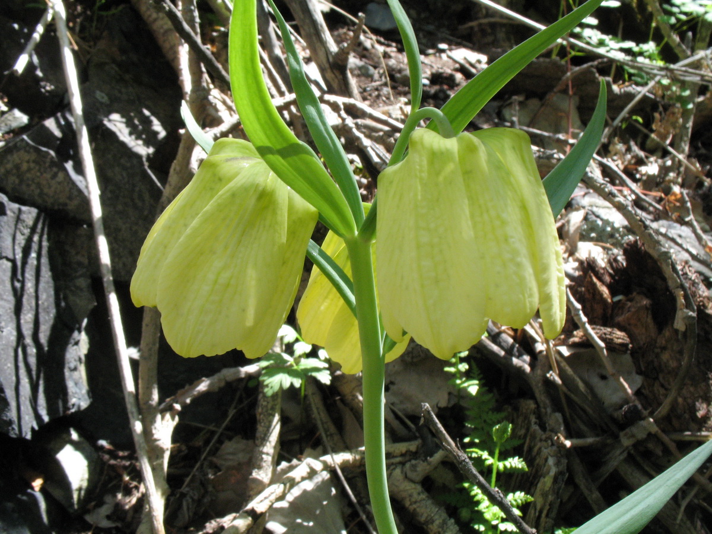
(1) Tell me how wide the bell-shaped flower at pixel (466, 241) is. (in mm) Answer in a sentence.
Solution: To fit around the bell-shaped flower at pixel (466, 241), the fingers should spread 37 millimeters.
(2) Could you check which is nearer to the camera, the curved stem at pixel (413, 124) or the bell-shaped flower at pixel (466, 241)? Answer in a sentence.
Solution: Checking the curved stem at pixel (413, 124) against the bell-shaped flower at pixel (466, 241), the one with less depth is the bell-shaped flower.
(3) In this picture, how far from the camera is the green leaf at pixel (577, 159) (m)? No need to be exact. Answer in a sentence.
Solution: The camera sees the green leaf at pixel (577, 159) at a depth of 0.16 meters.
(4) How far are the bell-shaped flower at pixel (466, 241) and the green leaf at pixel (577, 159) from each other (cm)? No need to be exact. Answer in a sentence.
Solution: The 3D distance between the bell-shaped flower at pixel (466, 241) and the green leaf at pixel (577, 159) comes to 5 centimeters.
